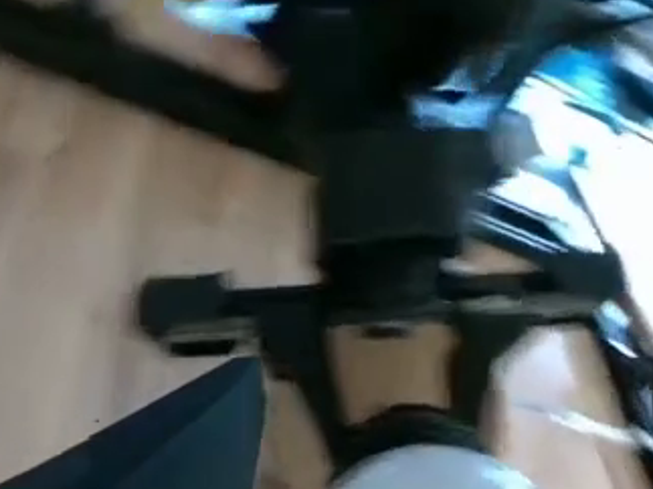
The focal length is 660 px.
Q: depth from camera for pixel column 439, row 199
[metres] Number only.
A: 0.190
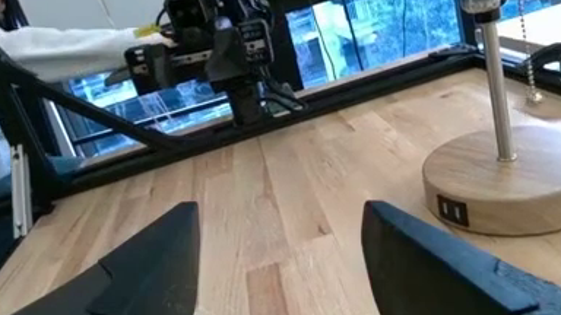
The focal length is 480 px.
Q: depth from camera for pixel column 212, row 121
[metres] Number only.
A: 0.853
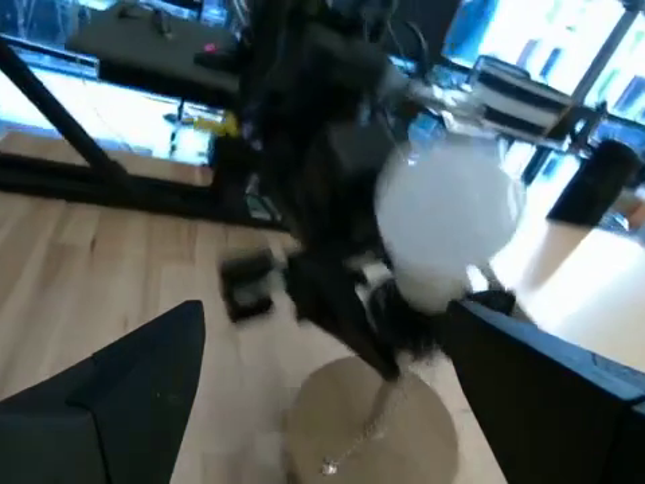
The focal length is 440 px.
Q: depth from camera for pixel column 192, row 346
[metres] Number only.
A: 0.093
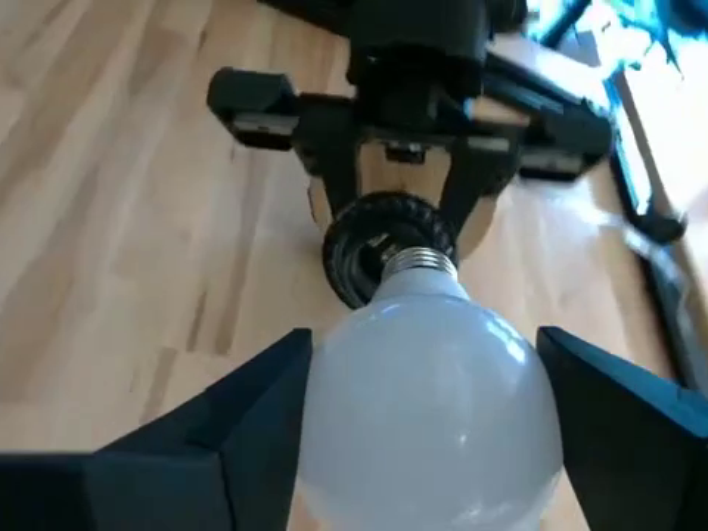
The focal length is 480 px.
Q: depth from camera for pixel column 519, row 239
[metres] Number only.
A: 0.494
